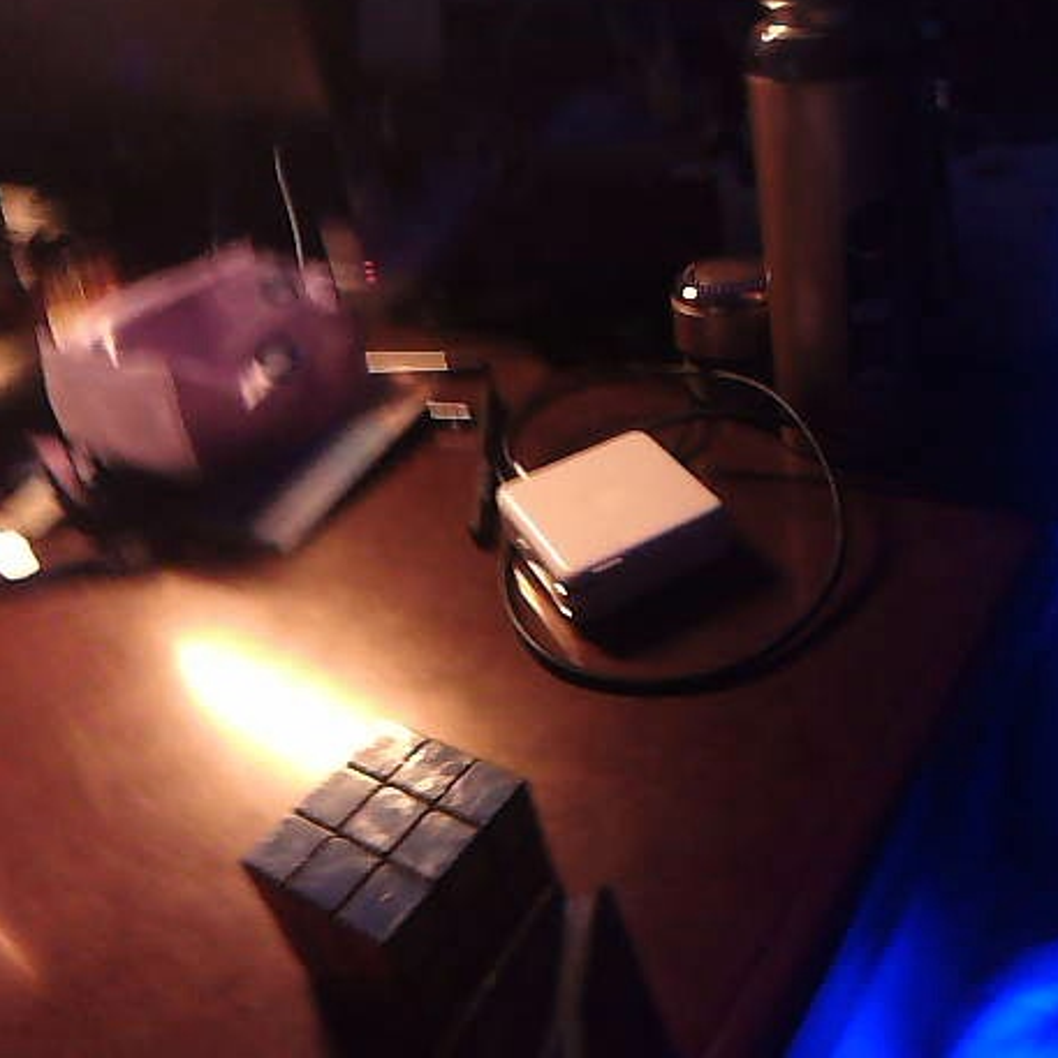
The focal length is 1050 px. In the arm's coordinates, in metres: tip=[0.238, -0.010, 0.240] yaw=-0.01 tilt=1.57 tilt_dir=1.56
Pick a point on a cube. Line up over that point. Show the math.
Cube: pixel (399, 860)
Where the gripper would land: below the picture
Offset right in the picture: about -0.086 m
Offset up in the picture: about 0.126 m
Picture right, in the arm's axes = (cos(yaw), sin(yaw)) = (cos(-0.01), sin(-0.01)) = (1.000, -0.010)
Picture up, in the arm's axes = (-sin(yaw), cos(yaw)) = (0.010, 1.000)
Move = offset right * picture right + offset up * picture up = -0.086 * (1.000, -0.010) + 0.126 * (0.010, 1.000) = (-0.085, 0.127) m
New position = tip + move = (0.238, -0.010) + (-0.085, 0.127) = (0.153, 0.117) m
Distance to move = sqrt((-0.085)^2 + 0.127^2) = 0.153 m
Lined up before the move (within 0.02 m)? 0.153 >= 0.02, so no
